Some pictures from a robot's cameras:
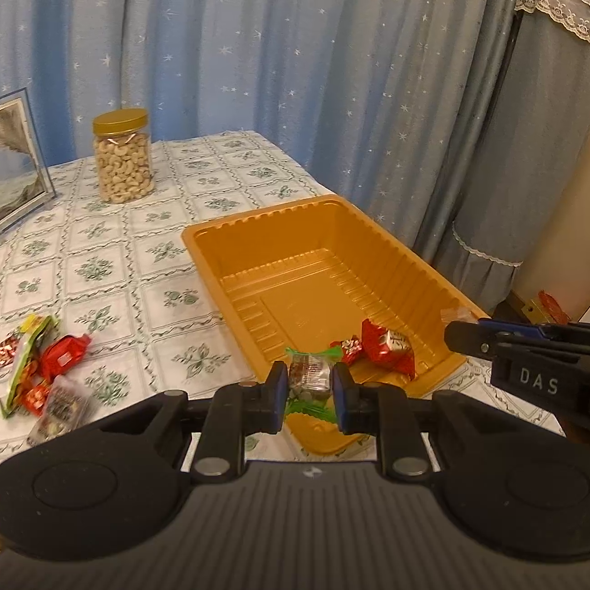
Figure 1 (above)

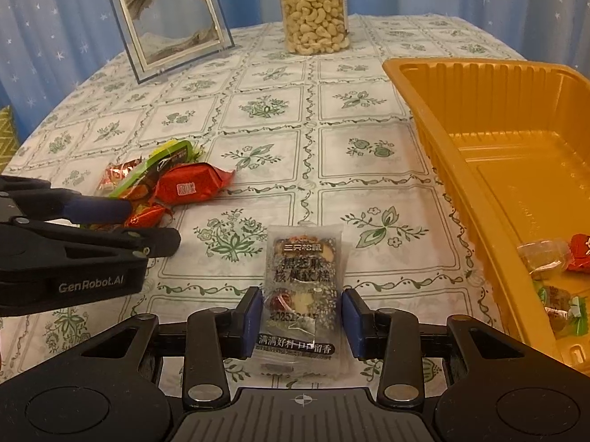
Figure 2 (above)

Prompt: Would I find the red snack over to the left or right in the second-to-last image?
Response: Right

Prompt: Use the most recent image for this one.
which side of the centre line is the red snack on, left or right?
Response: Right

